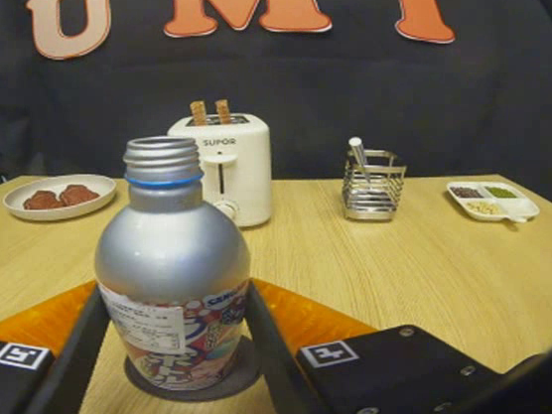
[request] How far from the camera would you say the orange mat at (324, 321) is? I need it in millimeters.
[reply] 116
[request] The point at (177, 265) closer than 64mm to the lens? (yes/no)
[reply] No
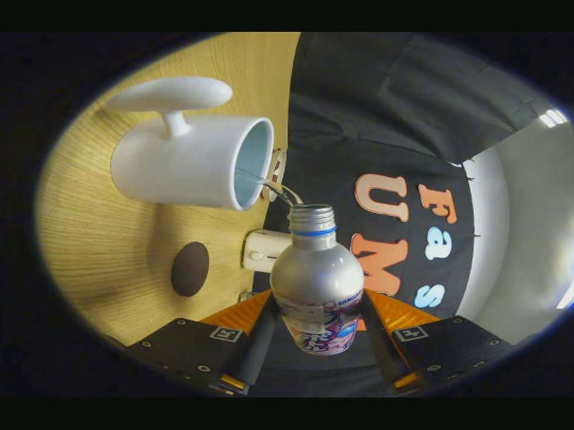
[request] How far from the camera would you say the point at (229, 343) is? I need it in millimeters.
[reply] 67
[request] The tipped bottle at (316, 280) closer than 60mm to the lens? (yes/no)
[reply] No
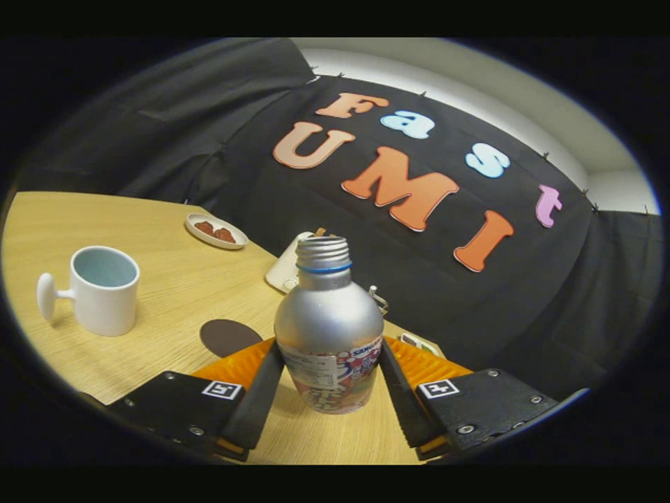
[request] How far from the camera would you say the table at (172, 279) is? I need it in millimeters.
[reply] 294
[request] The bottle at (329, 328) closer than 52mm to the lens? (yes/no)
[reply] No
